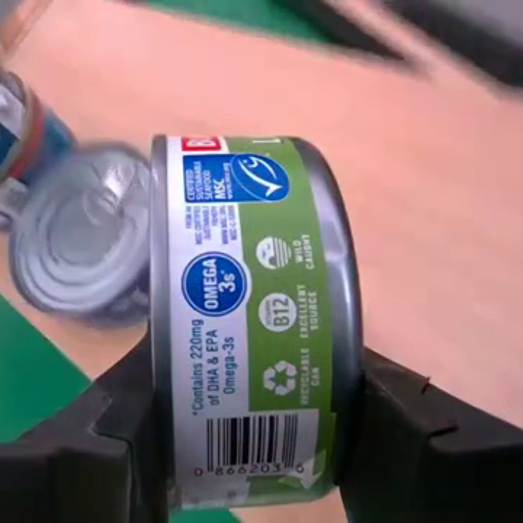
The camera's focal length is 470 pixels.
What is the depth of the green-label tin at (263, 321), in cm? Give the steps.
Physical size ≈ 3.3 cm
Endpoints: (150, 321), (361, 321)
Size in the image = 361 - 150 = 211 px
Depth = focal length × physical size / size in the image = 470 × 3.3 / 211 = 7.4 cm
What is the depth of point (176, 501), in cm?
8.2
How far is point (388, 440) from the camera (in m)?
0.065
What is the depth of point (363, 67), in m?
0.218
